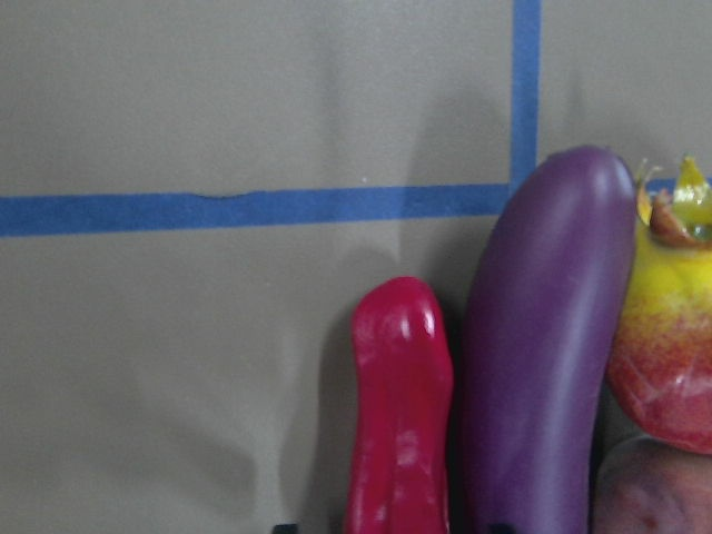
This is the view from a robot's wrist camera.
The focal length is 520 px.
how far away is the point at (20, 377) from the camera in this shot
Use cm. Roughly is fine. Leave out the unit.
14
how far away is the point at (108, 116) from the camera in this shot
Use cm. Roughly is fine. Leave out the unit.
13
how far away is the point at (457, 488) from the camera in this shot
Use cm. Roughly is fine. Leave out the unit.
17
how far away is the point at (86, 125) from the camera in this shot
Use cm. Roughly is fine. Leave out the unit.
13
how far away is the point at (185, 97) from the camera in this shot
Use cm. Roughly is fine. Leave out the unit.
14
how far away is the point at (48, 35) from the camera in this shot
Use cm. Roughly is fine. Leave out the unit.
12
